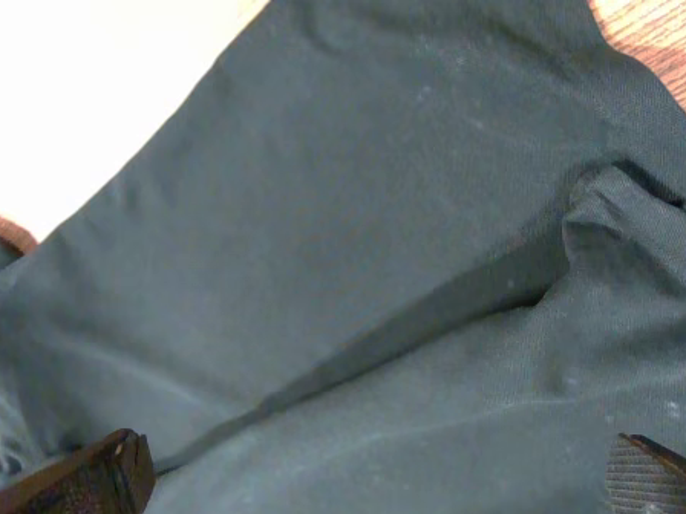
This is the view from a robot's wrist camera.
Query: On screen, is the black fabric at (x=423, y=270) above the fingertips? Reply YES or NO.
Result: YES
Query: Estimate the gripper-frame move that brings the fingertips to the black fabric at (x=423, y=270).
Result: 20 mm to the right; 26 mm down; 146 mm forward
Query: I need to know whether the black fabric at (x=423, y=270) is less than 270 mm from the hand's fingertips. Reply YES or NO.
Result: YES
